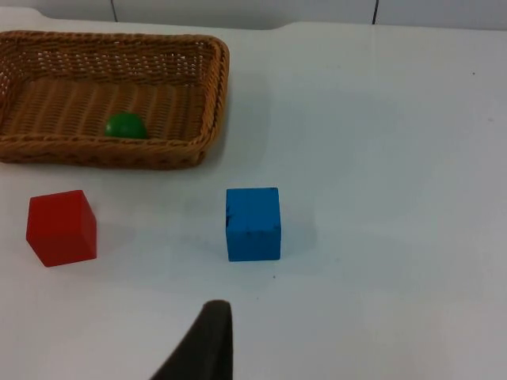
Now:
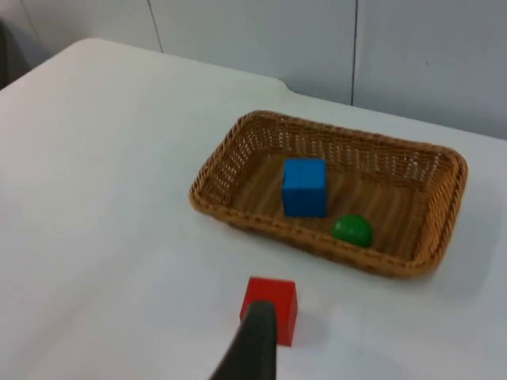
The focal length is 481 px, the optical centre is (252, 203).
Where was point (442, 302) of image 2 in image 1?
[233, 176]
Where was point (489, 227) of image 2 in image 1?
[261, 105]
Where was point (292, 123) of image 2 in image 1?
[47, 38]
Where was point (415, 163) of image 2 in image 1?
[183, 57]
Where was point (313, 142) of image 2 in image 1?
[77, 56]
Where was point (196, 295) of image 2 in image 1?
out of view
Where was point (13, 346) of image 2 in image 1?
out of view
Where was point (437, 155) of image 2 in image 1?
[200, 45]
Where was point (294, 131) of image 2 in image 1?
[52, 47]
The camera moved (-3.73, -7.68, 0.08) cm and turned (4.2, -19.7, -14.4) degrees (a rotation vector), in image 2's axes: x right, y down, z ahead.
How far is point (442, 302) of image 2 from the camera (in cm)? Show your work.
Match in image 1: (233, 176)
Lens distortion: small
Without the rotation = (233, 176) rotated by (-4.2, 19.7, 14.4) degrees = (405, 228)
Disparity in y = 228 - 302 = -74 px
Pixels from centre = 228 - 203 = 25 px
Depth = (focal length × move down - pixels from centre × move ahead) / disparity = (481 × (-7.68) - 25 × 0.08) / (-74) = (-3694.08 - 2) / (-74) = -3696.08 / (-74) = 49.9 cm
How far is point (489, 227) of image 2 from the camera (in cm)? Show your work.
Match in image 1: (261, 105)
Lens distortion: small
Without the rotation = (261, 105) rotated by (-4.2, 19.7, 14.4) degrees = (454, 163)
Disparity in y = 163 - 227 = -64 px
Pixels from centre = 163 - 203 = -40 px
Depth = (focal length × move down - pixels from centre × move ahead) / disparity = (481 × (-7.68) - (-40) × 0.08) / (-64) = (-3694.08 - (-3.2)) / (-64) = -3690.88 / (-64) = 57.7 cm
